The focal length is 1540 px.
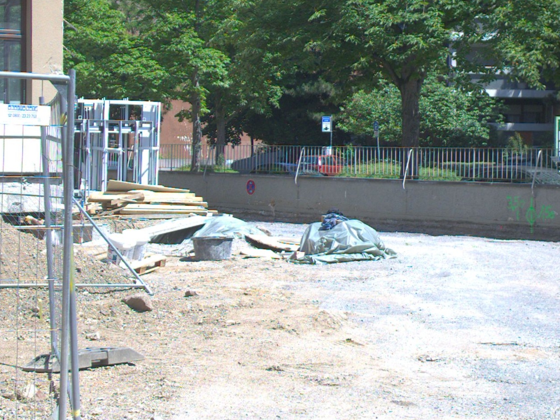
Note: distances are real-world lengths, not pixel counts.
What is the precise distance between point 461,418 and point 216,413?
157cm

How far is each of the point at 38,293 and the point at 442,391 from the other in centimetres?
662

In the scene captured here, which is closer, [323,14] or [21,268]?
[21,268]

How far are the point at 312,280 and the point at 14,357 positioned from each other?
887 cm

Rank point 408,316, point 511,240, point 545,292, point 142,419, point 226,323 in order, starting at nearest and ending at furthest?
1. point 142,419
2. point 226,323
3. point 408,316
4. point 545,292
5. point 511,240

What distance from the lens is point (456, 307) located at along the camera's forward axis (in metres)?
17.3

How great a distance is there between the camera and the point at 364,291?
61.6 feet

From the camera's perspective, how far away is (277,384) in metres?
10.8

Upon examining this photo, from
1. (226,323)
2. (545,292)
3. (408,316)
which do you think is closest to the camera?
(226,323)

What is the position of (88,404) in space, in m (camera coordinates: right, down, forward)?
(-1.21, 1.22, 9.71)

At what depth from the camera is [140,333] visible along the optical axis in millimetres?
14005

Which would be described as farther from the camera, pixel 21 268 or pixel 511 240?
pixel 511 240

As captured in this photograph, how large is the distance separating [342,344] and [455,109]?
58.8 meters

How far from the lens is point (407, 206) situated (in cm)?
3541

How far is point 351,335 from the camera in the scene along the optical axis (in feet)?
46.5

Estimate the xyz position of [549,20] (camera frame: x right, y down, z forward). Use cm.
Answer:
(653, -457, 3716)

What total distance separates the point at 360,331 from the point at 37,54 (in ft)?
53.4

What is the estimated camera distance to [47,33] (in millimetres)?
29323

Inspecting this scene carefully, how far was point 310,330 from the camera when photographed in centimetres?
1423

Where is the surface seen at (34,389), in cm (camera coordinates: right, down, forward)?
(-167, 121, 1051)

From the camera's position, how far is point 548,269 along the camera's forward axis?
75.4 ft

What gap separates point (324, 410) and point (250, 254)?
1440 cm

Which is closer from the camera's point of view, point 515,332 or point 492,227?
point 515,332
